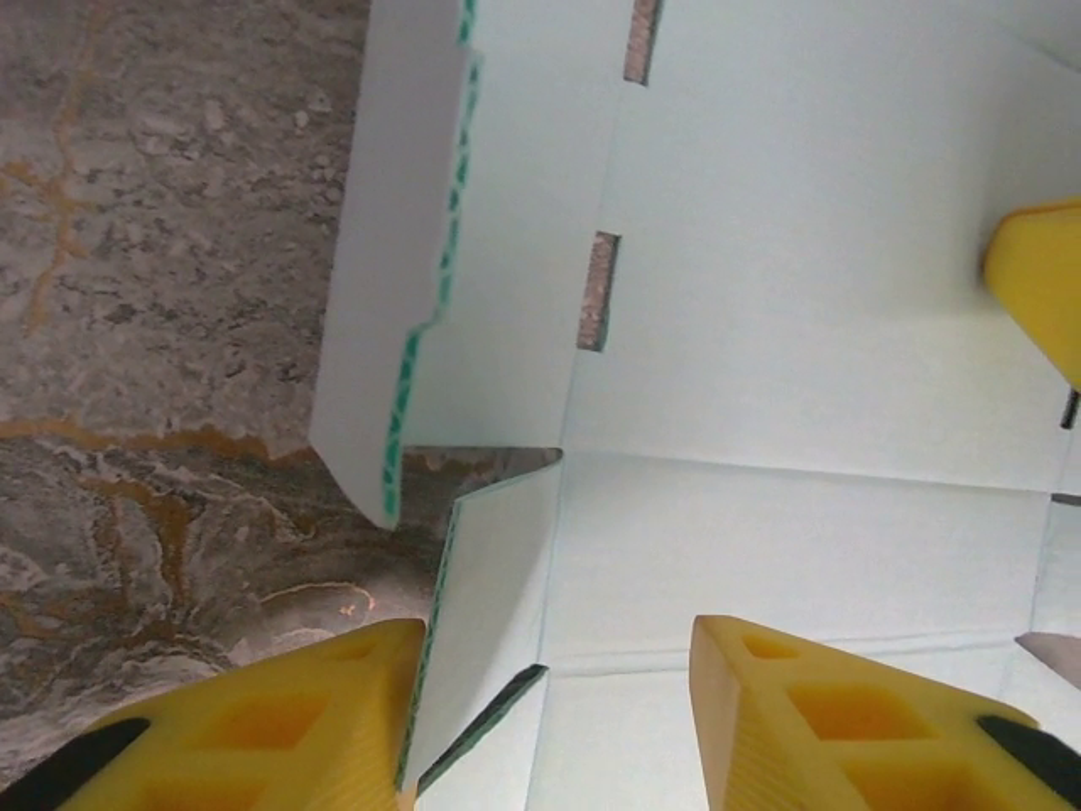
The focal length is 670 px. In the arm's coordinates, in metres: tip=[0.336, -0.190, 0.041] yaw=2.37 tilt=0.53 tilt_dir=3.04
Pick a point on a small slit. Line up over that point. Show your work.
Small slit: at (605, 244)
Spot straight below the gripper: (516, 610)
Error right in the image ~ 0.020 m
Error up in the image ~ 0.060 m
Image right, in the arm's axes = (cos(yaw), sin(yaw)) = (cos(2.37), sin(2.37)) = (-0.717, 0.697)
Image up, in the arm's axes = (-sin(yaw), cos(yaw)) = (-0.697, -0.717)
Move = error right * image right + error up * image up = 0.020 * (-0.717, 0.697) + 0.060 * (-0.697, -0.717) = (-0.056, -0.029) m
Target = tip + move = (0.336, -0.190) + (-0.056, -0.029) = (0.280, -0.219) m
Distance to move = sqrt((-0.056)**2 + (-0.029)**2) = 0.063 m
Lined up already (within 0.02 m)? 0.063 >= 0.02, so no
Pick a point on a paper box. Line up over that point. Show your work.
Paper box: at (813, 438)
Spot straight below the gripper: (516, 610)
Error right in the image ~ 0.071 m
Error up in the image ~ 0.022 m
Image right, in the arm's axes = (cos(yaw), sin(yaw)) = (cos(2.37), sin(2.37)) = (-0.717, 0.697)
Image up, in the arm's axes = (-sin(yaw), cos(yaw)) = (-0.697, -0.717)
Move = error right * image right + error up * image up = 0.071 * (-0.717, 0.697) + 0.022 * (-0.697, -0.717) = (-0.066, 0.034) m
Target = tip + move = (0.336, -0.190) + (-0.066, 0.034) = (0.270, -0.156) m
Distance to move = sqrt((-0.066)**2 + 0.034**2) = 0.074 m
Lined up already (within 0.02 m)? 0.074 >= 0.02, so no
